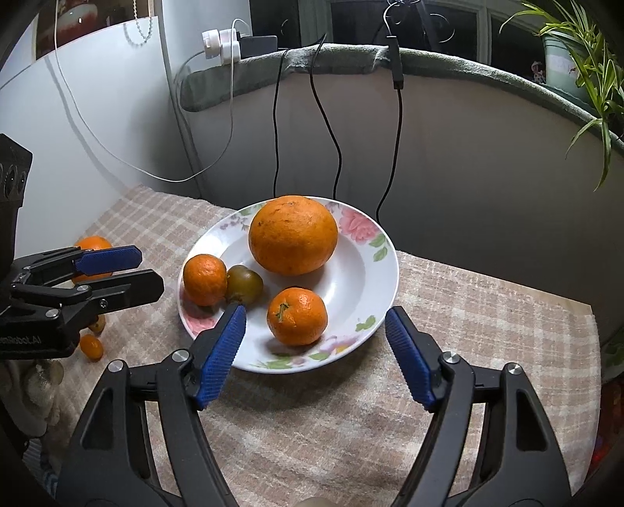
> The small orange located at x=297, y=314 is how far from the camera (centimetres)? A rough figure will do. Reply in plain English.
The small orange located at x=297, y=314 lies at roughly 13 cm from the camera.
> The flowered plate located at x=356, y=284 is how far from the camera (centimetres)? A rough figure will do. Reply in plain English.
The flowered plate located at x=356, y=284 lies at roughly 18 cm from the camera.
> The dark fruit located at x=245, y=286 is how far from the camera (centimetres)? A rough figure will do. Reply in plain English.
The dark fruit located at x=245, y=286 lies at roughly 17 cm from the camera.
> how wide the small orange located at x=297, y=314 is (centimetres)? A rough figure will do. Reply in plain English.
The small orange located at x=297, y=314 has a width of 4 cm.
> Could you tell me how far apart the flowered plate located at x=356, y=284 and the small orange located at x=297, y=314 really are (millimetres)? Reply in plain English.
The real-world distance between the flowered plate located at x=356, y=284 and the small orange located at x=297, y=314 is approximately 67 mm.
